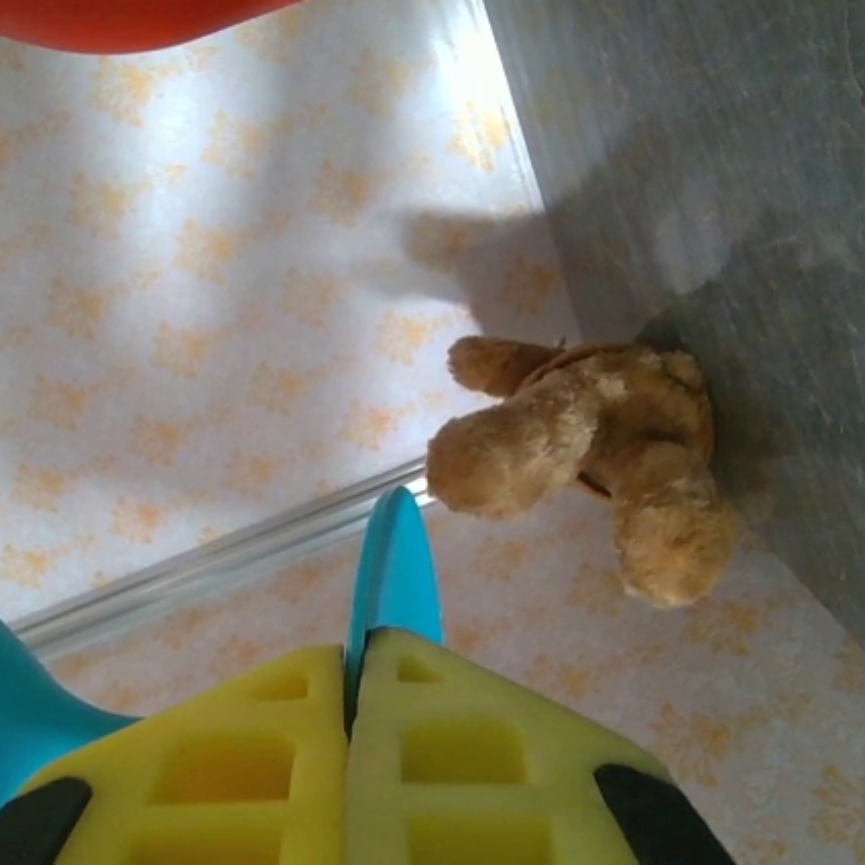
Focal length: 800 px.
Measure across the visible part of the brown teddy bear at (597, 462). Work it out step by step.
Actual span ≈ 14.3 cm
Opposite edges: (443, 428), (717, 489)
Apparent span = √((717 − 443)² + (489 − 428)²) = 281 px
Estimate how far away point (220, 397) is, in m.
0.739
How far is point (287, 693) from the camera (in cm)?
7.7
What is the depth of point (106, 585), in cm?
81.0
